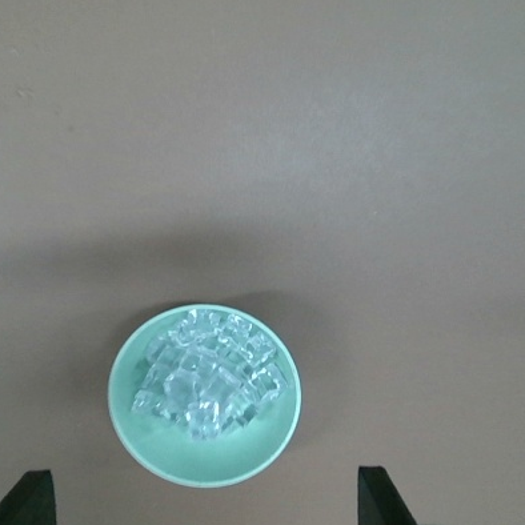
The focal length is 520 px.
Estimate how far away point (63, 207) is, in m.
0.388
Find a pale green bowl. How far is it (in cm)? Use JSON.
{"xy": [227, 460], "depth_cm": 37.9}
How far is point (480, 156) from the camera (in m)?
0.377
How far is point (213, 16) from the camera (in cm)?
36.3
